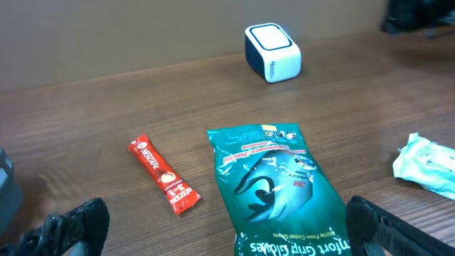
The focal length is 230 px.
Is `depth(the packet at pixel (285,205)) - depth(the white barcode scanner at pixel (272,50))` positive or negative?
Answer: negative
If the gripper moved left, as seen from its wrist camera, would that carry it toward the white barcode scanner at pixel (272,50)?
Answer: no
